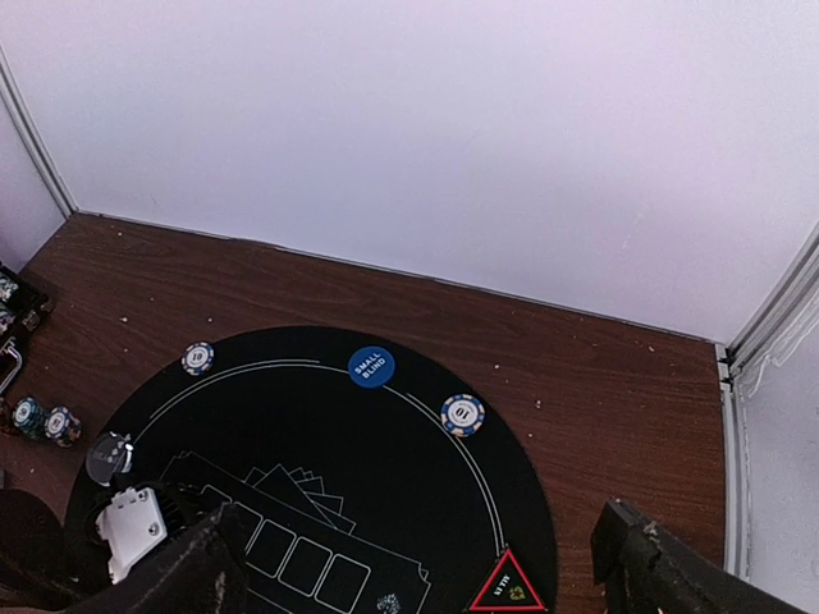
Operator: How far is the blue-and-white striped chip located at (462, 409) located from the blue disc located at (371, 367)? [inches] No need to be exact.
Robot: 4 inches
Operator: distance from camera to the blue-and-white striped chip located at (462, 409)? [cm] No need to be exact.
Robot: 39 centimeters
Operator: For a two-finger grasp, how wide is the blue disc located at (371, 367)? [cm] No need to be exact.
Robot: 5 centimeters
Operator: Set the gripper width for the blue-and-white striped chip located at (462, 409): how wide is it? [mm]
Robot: 39 millimeters
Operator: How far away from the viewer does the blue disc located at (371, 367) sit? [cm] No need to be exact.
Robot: 44 centimeters
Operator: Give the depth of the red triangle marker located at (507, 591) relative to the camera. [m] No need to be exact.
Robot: 0.29 meters
